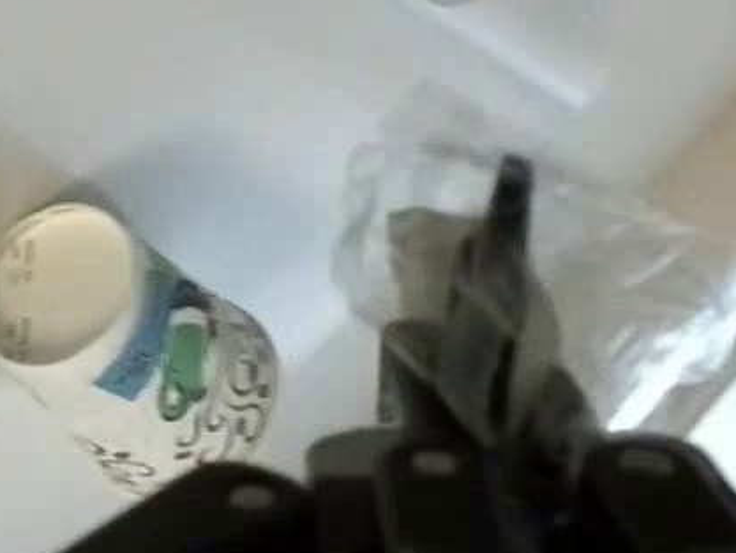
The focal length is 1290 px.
What distance separates the surface at <320, 493> from the camera, in cm? Digits only.
12.9

How much further away from here is the surface at <669, 71> than the surface at <329, 202>, in cm? Digits only.
31.9

Next: the surface at <200, 191> or the surface at <417, 387>, which is closer to the camera?
surface at <417, 387>

